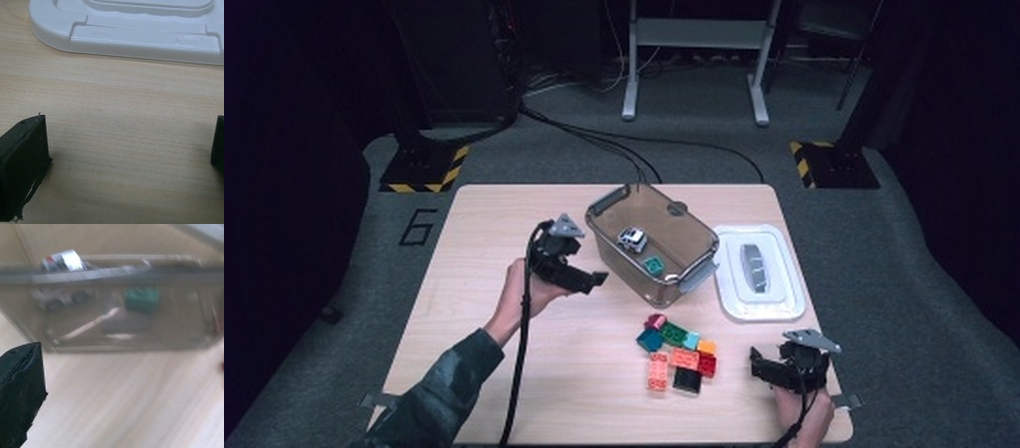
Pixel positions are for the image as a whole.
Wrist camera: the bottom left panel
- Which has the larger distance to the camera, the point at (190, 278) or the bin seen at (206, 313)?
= bin seen at (206, 313)
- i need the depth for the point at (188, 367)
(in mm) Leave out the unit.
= 256
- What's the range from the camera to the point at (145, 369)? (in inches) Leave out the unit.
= 10.1
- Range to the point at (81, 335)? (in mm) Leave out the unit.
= 233
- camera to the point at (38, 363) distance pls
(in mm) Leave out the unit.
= 91
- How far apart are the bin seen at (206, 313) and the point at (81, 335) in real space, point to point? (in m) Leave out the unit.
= 0.104
